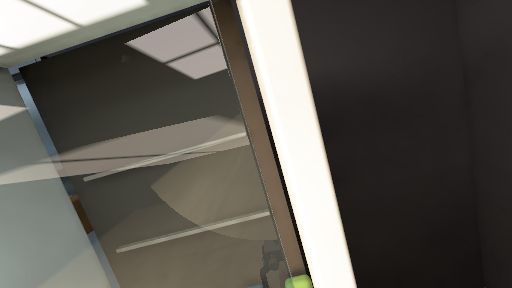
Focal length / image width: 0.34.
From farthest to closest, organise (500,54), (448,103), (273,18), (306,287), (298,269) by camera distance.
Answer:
(448,103) > (500,54) > (298,269) > (306,287) > (273,18)

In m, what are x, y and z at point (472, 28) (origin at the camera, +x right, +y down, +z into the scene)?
(1.248, -0.666, 1.097)

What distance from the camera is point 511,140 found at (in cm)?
106.2

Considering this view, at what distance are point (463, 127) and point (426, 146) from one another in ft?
0.844

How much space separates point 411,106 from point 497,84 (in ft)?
1.252

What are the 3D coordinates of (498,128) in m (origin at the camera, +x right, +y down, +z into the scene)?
(1.409, -0.090, 1.106)

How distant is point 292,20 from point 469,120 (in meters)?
1.660

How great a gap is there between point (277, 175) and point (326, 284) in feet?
1.203

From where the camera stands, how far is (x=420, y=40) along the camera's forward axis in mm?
1183

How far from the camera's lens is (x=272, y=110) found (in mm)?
308

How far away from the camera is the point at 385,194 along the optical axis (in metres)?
1.359

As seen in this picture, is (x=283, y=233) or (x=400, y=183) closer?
(x=283, y=233)

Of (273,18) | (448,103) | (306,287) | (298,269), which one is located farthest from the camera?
(448,103)

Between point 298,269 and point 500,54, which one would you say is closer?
point 298,269

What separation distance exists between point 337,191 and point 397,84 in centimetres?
80.8

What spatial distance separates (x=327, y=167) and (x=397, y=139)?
1.287 metres

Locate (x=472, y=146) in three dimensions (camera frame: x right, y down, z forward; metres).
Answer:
(1.451, 0.017, 1.275)

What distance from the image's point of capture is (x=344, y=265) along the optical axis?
1.139 ft

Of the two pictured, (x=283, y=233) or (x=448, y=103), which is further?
(x=448, y=103)

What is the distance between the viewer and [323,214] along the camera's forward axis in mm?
331

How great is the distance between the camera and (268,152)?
672 mm

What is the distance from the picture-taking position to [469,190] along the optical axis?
134.0 cm

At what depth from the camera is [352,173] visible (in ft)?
4.389
